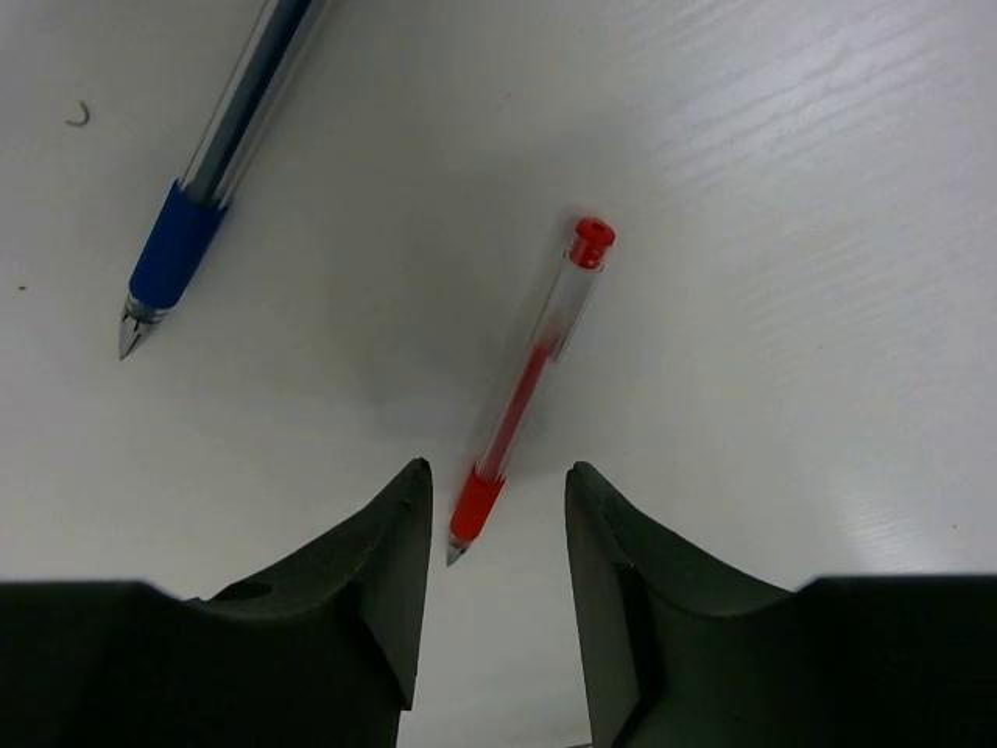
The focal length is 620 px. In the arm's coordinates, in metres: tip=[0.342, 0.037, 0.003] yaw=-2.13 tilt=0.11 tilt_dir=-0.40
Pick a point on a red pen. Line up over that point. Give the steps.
Red pen: pixel (527, 390)
Going straight down, the gripper lands at: (499, 410)
Offset right in the picture ≈ 0.007 m
Offset up in the picture ≈ 0.007 m
Picture right, in the arm's axes = (cos(yaw), sin(yaw)) = (cos(-2.13), sin(-2.13)) = (-0.531, -0.848)
Picture up, in the arm's axes = (-sin(yaw), cos(yaw)) = (0.848, -0.531)
Move = offset right × picture right + offset up × picture up = 0.007 × (-0.531, -0.848) + 0.007 × (0.848, -0.531) = (0.002, -0.010) m
New position = tip + move = (0.342, 0.037) + (0.002, -0.010) = (0.344, 0.027) m
Length of the move = √(0.002² + (-0.010)²) = 0.010 m
Lined up before the move (within 0.02 m)? 0.010 < 0.02, so yes
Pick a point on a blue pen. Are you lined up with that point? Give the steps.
Blue pen: pixel (218, 173)
Going straight down, the gripper lands at: (499, 410)
Offset right in the picture ≈ -0.051 m
Offset up in the picture ≈ 0.068 m
Picture right, in the arm's axes = (cos(yaw), sin(yaw)) = (cos(-2.13), sin(-2.13)) = (-0.531, -0.848)
Picture up, in the arm's axes = (-sin(yaw), cos(yaw)) = (0.848, -0.531)
Move = offset right × picture right + offset up × picture up = -0.051 × (-0.531, -0.848) + 0.068 × (0.848, -0.531) = (0.085, 0.007) m
New position = tip + move = (0.342, 0.037) + (0.085, 0.007) = (0.427, 0.044) m
Length of the move = √(0.085² + 0.007²) = 0.085 m
Lined up (within 0.02 m)? 0.085 ≥ 0.02, so no
